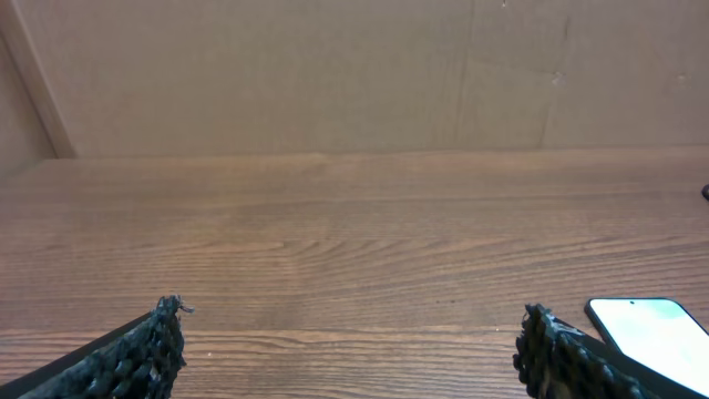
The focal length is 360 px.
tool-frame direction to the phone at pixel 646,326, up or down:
Down.
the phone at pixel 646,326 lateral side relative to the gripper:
Right.
